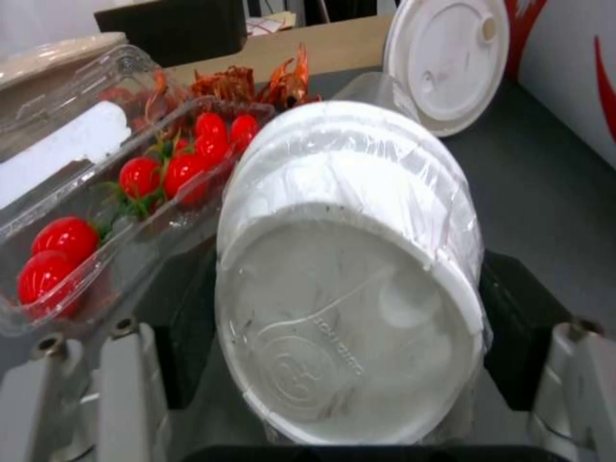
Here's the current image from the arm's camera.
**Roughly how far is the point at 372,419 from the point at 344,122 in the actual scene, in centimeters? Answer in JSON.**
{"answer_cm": 7.1}

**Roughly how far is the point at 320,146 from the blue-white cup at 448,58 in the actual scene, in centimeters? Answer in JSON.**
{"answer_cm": 18.3}

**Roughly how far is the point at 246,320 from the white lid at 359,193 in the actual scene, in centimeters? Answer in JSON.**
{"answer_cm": 4.7}

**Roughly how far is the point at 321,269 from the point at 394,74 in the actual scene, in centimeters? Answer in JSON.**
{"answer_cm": 18.2}

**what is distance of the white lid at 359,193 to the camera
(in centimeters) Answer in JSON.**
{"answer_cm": 8.0}

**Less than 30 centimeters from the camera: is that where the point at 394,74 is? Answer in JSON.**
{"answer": true}

